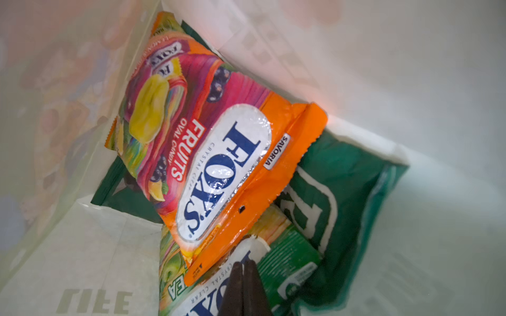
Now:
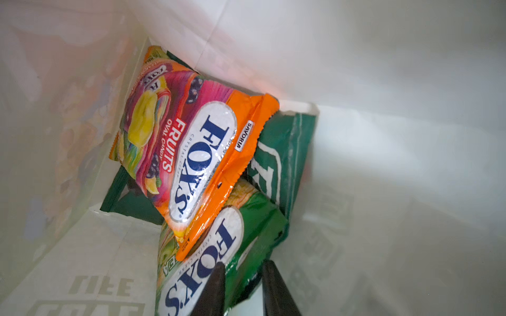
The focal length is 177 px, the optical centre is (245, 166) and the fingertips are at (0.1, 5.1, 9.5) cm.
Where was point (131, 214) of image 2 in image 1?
[127, 210]
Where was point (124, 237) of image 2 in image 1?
[119, 239]
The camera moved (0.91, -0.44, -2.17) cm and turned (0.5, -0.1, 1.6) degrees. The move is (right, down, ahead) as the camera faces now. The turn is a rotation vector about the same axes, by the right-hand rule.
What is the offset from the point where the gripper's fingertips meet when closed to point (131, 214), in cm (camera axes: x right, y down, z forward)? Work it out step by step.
Same point in image 1: (127, 210)
Lens distortion: small
Without the rotation = (127, 210) rotated by (-0.5, 0.1, -1.6) degrees = (128, 215)
Parallax in x = 128 - 131 = -3 px, too small to triangulate
Depth by eye ≈ 22.4 cm
Right of the camera ≈ -14.4 cm
Down from the camera ≈ 5.6 cm
From the fingertips = (right, down, depth) - fingertips = (-14.4, 5.6, 22.4) - (0.1, 5.1, 9.5) = (-14.5, 0.5, 12.9) cm
Is that point where the fingertips would close? no
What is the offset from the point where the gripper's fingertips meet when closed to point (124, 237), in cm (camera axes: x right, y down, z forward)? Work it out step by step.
Same point in image 1: (119, 239)
Lens distortion: small
Without the rotation = (119, 239) rotated by (-0.5, 0.1, -1.6) degrees = (121, 244)
Parallax in y = 244 - 237 = 7 px, too small to triangulate
Depth by eye ≈ 20.6 cm
Right of the camera ≈ -14.0 cm
Down from the camera ≈ 7.6 cm
From the fingertips = (right, down, depth) - fingertips = (-14.0, 7.6, 20.6) - (0.1, 5.1, 9.5) = (-14.1, 2.5, 11.1) cm
Is that point where the fingertips would close? no
